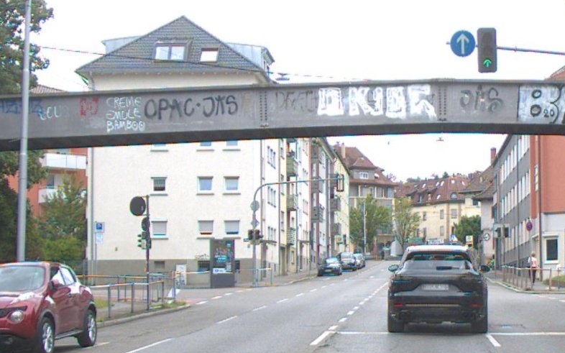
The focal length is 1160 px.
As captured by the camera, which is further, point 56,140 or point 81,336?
point 56,140

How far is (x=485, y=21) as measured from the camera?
26.1 m

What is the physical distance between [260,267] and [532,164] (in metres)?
18.8

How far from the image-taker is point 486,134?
3453 centimetres

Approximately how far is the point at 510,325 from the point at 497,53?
5846 millimetres

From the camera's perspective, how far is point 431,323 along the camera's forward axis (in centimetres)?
2202

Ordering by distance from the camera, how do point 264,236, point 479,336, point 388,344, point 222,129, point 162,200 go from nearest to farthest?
point 388,344 < point 479,336 < point 222,129 < point 264,236 < point 162,200

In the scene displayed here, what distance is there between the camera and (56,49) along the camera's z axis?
1853 inches

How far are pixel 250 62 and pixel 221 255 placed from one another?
1377 cm

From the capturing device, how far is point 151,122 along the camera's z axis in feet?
110

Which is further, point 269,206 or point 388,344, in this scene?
point 269,206

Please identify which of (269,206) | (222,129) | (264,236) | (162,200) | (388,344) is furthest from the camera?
(269,206)

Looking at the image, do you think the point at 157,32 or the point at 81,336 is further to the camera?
the point at 157,32

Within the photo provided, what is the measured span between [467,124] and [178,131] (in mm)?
8088

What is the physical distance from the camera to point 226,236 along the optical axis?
73.8 metres

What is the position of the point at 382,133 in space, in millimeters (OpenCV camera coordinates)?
(2973, -1231, 34933)

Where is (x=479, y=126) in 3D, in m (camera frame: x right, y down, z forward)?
(5.65, -1.39, 33.23)

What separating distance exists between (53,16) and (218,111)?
1186 centimetres

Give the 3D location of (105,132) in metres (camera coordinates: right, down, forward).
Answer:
(-4.89, -1.15, 33.62)

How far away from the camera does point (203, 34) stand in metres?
77.6

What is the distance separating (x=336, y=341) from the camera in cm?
2073

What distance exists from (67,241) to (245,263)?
13041mm

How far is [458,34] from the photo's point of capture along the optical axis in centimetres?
2651
